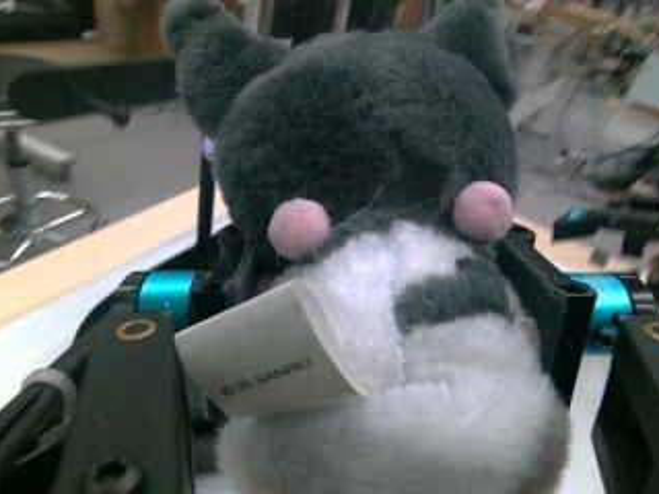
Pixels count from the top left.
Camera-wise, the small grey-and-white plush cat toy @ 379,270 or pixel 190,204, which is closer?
small grey-and-white plush cat toy @ 379,270
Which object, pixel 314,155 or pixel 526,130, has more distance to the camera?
pixel 526,130
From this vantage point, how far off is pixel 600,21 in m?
2.23
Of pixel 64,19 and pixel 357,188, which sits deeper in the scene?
pixel 64,19
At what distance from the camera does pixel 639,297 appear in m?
0.08
